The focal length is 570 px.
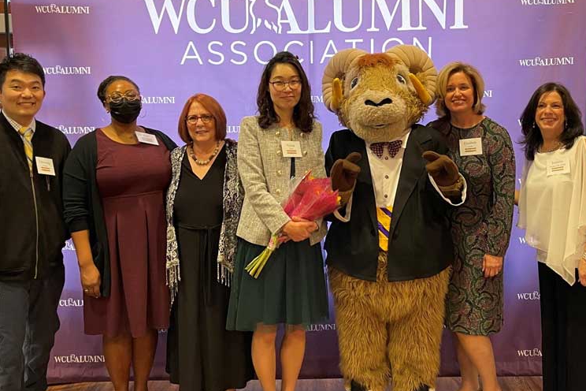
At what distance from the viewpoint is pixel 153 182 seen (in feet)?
7.83

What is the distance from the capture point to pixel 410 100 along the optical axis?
2241 mm

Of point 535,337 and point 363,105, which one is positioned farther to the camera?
point 535,337

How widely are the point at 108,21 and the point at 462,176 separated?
71.7 inches

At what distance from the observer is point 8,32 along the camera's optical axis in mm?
2670

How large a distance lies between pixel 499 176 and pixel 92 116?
1.93 m

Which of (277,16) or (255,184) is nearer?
(255,184)

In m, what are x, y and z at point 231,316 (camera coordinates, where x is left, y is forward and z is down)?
(0.25, 2.38, 0.49)

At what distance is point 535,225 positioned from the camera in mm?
2348

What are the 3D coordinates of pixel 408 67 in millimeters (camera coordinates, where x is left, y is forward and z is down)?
(-478, 2349, -530)

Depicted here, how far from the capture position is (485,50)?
2771 mm

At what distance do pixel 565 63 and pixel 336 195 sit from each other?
4.73 feet

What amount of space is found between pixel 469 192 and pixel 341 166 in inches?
23.0

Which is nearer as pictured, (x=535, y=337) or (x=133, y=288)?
(x=133, y=288)

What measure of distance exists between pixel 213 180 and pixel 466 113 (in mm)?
1078

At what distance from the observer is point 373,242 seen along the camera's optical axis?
7.54 feet

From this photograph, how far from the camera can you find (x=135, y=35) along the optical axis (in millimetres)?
2783

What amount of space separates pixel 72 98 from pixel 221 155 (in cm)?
93

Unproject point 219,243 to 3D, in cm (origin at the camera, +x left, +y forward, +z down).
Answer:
(30, 238, 20)

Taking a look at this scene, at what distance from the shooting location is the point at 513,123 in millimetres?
2827

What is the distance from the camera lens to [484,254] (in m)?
2.38
